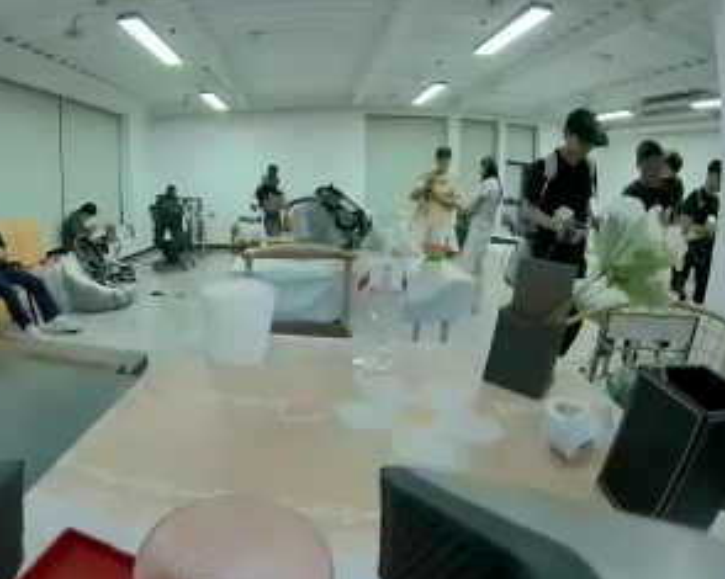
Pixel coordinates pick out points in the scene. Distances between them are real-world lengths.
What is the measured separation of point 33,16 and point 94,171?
232.4 centimetres

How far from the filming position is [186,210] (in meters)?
4.53

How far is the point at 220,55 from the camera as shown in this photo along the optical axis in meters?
3.56

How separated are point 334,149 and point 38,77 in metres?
3.94

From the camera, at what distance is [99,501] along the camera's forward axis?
0.706ft

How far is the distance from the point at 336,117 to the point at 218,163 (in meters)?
1.83

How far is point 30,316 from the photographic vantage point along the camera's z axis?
6.711 feet

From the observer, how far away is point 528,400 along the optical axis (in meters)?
0.49

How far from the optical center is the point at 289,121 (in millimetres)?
4991

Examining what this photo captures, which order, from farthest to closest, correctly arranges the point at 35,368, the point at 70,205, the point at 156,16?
the point at 70,205
the point at 156,16
the point at 35,368

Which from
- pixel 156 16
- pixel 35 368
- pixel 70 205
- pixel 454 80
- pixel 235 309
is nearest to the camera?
pixel 235 309

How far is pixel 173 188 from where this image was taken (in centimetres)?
429.7

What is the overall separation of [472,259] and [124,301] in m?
3.33

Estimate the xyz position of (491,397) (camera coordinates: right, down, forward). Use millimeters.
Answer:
(165, 131, 487)

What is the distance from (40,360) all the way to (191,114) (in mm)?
4303

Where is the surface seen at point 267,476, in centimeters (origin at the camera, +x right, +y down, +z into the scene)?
(-7.1, 16.2, 29.7)

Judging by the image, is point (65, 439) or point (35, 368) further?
point (35, 368)

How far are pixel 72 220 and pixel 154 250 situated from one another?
1605mm

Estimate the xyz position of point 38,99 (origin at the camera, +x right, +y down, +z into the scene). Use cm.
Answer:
(-322.7, -213.5, 262.0)

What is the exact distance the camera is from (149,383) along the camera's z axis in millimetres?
399

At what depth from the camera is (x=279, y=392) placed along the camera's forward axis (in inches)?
17.24

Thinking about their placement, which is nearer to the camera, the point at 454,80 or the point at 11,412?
the point at 11,412

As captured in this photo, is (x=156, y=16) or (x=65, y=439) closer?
(x=65, y=439)
